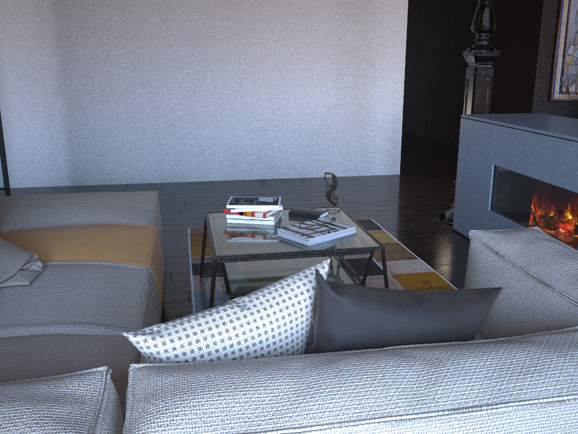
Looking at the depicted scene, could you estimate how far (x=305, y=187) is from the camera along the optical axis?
18.9ft

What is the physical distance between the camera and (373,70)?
6.08 metres

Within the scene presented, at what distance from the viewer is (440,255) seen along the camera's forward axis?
378cm

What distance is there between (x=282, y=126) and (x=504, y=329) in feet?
15.1

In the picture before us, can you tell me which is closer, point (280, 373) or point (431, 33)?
point (280, 373)

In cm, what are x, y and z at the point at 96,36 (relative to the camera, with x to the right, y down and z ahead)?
(-179, -168, 553)

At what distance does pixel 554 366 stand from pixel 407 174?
5.43 m

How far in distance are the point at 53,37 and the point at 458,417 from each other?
546 cm

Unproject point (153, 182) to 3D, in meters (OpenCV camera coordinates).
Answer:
(-1.36, -0.34, 5.97)

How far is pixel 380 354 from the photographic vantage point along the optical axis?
3.82ft

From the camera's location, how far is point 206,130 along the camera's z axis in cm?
593

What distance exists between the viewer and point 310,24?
5.84 m

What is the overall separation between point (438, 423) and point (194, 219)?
12.3 feet

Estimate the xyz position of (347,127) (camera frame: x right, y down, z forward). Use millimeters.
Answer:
(608, -935, 6177)

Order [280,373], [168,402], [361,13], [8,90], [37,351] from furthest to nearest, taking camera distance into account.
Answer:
[361,13]
[8,90]
[37,351]
[280,373]
[168,402]

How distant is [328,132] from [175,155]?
5.19ft

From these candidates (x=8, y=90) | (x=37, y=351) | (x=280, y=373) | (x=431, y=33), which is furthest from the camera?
(x=431, y=33)

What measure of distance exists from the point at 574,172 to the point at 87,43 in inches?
174

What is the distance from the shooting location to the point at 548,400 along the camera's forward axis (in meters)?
1.04

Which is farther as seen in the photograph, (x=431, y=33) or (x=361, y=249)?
(x=431, y=33)

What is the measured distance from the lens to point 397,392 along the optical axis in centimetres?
104

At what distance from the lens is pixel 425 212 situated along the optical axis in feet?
15.8

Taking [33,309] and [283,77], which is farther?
[283,77]
